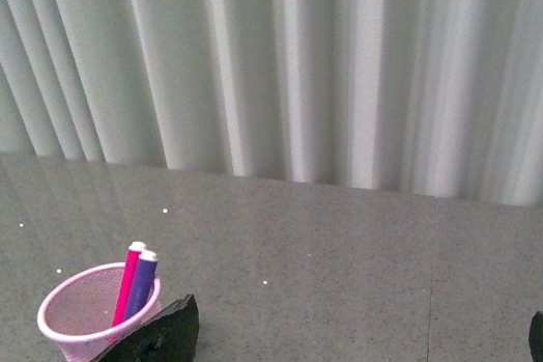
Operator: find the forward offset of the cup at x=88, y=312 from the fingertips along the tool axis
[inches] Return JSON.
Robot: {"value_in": 7.4}
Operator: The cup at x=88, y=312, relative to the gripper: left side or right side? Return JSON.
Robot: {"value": "left"}
